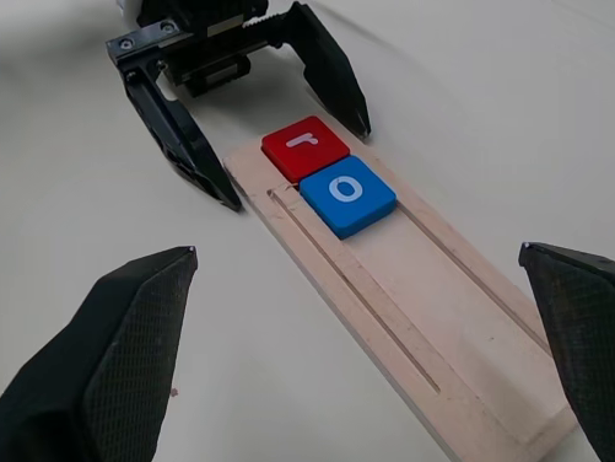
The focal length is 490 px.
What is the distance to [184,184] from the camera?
0.733 feet

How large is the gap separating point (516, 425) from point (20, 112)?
26.9 centimetres

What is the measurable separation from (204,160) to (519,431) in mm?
158

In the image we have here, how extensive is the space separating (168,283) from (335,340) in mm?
106

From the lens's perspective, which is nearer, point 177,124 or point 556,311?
point 556,311

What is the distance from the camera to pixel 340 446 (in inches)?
6.37

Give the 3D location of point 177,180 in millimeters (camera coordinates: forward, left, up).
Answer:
(225, 60, 24)

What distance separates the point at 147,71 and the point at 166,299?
154 millimetres

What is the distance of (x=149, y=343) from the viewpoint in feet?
0.253

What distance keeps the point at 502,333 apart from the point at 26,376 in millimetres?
166

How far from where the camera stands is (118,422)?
0.066 m

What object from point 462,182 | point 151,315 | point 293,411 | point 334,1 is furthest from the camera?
point 334,1

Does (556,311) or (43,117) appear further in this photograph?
(43,117)

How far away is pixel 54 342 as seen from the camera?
66mm

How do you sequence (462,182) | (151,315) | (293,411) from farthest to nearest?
(462,182), (293,411), (151,315)

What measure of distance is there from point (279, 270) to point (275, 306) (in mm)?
16

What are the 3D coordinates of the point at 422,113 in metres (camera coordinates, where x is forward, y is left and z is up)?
(0.257, -0.062, 0.063)

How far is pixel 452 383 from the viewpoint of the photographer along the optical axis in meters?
0.173

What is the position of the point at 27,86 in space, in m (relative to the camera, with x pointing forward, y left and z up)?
(0.262, 0.154, 0.079)

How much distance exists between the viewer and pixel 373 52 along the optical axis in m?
0.287

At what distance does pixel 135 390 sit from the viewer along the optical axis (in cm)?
7.1

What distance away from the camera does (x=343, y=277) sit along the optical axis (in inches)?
7.70

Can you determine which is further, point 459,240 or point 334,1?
point 334,1
